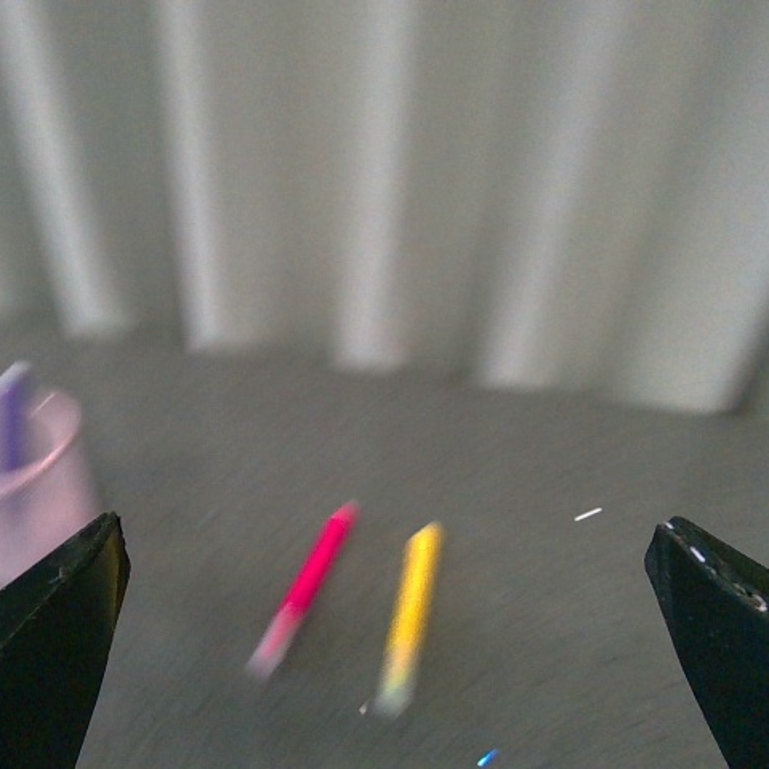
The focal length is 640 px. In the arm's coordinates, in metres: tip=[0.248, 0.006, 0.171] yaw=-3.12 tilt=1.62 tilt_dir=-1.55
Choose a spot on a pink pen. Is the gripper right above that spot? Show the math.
Pink pen: at (268, 656)
Where the gripper would land: below the picture
Gap right in the picture ≈ -0.050 m
Gap up in the picture ≈ 0.200 m
Picture right, in the arm's axes = (cos(yaw), sin(yaw)) = (cos(-3.12), sin(-3.12)) = (-1.000, -0.022)
Picture up, in the arm's axes = (-sin(yaw), cos(yaw)) = (0.022, -1.000)
Move = gap right × picture right + gap up × picture up = -0.050 × (-1.000, -0.022) + 0.200 × (0.022, -1.000) = (0.054, -0.199) m
Target = tip + move = (0.248, 0.006) + (0.054, -0.199) = (0.302, -0.193) m
Length of the move = √(0.054² + (-0.199)²) = 0.206 m
Lined up (within 0.02 m)? 0.206 ≥ 0.02, so no
